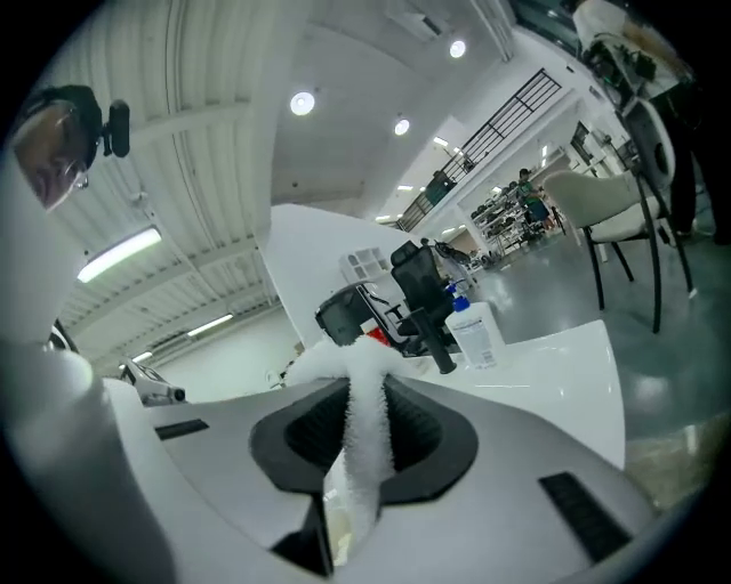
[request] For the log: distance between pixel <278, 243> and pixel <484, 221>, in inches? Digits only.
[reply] 234.2
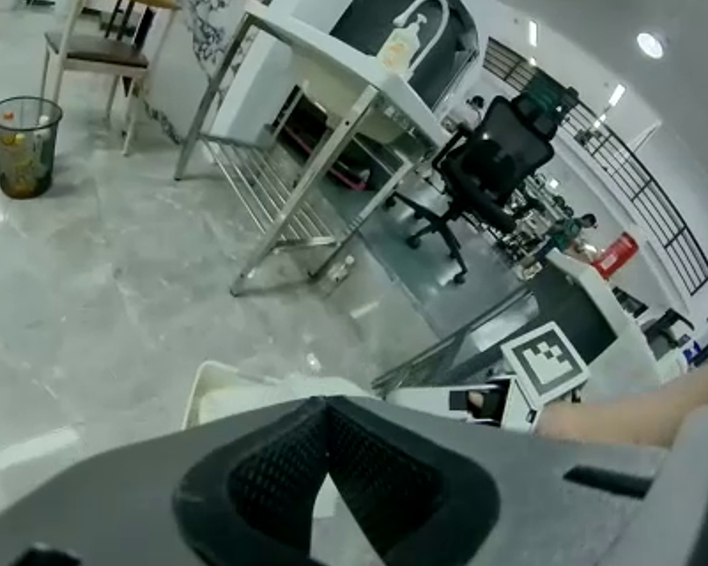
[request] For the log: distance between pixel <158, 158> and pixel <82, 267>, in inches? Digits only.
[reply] 29.1
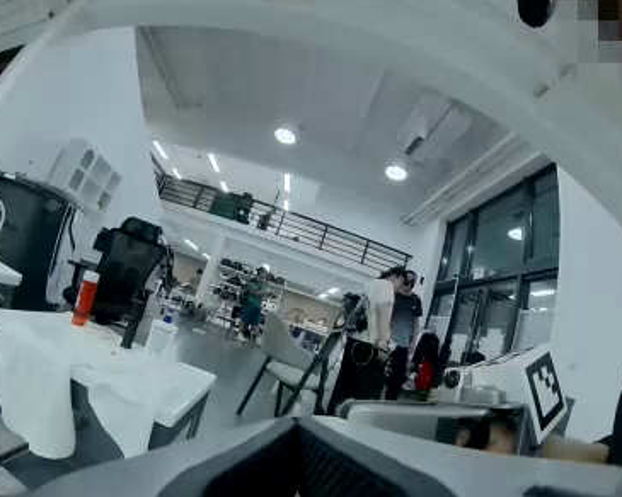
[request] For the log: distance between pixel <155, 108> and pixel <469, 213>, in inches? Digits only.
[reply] 349.1
